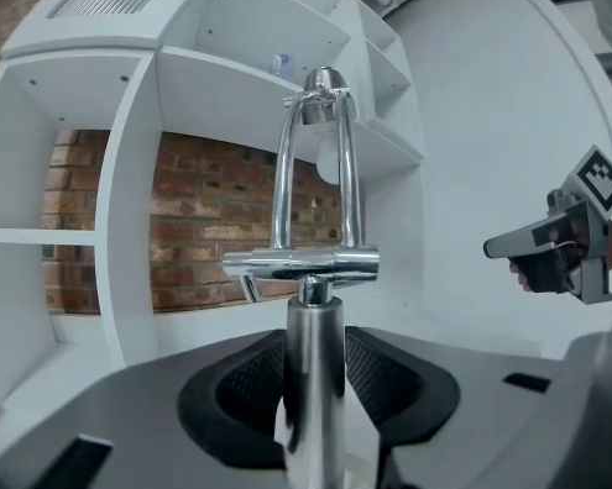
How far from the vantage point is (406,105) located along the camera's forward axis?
1.643ft

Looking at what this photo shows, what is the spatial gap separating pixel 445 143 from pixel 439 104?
5.75 inches

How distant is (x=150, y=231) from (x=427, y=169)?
2.609ft

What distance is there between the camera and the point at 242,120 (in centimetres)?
33.1

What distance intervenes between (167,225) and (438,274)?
2.473ft

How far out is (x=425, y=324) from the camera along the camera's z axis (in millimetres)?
504

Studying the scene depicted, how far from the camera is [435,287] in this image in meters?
0.485

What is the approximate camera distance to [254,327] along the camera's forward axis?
0.469 meters

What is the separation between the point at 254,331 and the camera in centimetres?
46.8

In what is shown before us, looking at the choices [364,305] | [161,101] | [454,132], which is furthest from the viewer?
[364,305]

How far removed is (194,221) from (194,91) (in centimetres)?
30.7

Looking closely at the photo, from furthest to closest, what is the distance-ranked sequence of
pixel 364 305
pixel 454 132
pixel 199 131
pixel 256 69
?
pixel 364 305, pixel 454 132, pixel 199 131, pixel 256 69

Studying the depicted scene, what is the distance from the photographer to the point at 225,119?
1.055 ft

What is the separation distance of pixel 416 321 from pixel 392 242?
0.914ft

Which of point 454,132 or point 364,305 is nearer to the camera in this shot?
point 454,132

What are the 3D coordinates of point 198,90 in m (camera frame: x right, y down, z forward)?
(-0.183, -0.254, 0.230)

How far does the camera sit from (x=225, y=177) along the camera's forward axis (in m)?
0.479

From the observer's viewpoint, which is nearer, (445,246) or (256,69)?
(256,69)

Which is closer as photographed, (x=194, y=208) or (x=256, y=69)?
(x=256, y=69)

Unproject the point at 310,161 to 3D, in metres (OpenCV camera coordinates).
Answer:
(0.014, -0.260, 0.545)

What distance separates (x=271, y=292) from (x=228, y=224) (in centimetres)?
24.3

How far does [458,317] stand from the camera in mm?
424

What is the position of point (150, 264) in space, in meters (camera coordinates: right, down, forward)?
(-0.385, 0.055, 0.388)
